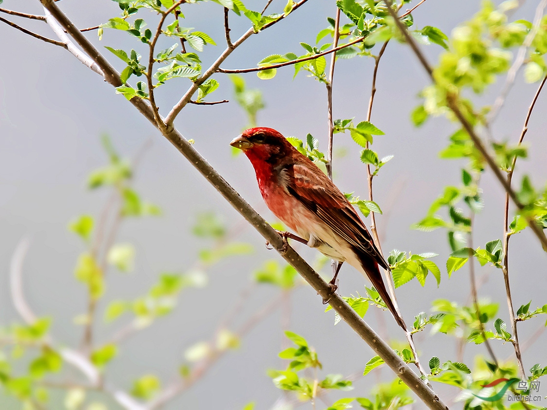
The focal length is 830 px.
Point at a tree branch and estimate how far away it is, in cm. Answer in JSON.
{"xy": [372, 215], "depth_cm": 50.7}
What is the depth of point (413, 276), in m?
0.478
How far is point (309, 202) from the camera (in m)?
0.555
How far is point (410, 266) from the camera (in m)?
0.471
